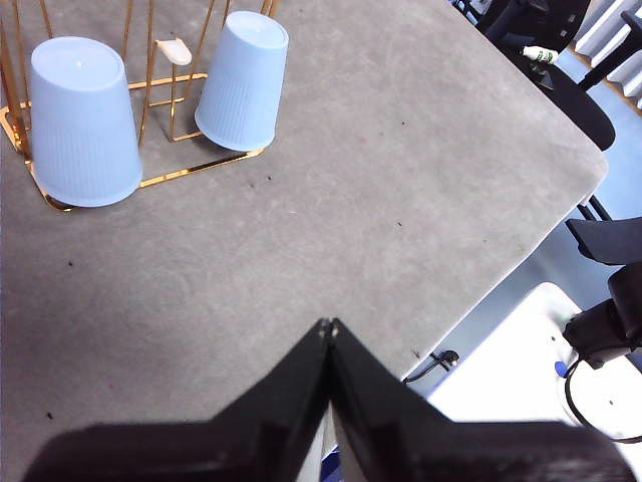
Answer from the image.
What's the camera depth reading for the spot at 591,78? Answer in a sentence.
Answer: I'd say 73.7 in.
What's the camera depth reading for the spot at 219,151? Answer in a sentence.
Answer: I'd say 19.9 in.
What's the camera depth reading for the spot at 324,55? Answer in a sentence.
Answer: I'd say 26.3 in.
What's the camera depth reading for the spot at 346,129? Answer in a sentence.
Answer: I'd say 23.8 in.
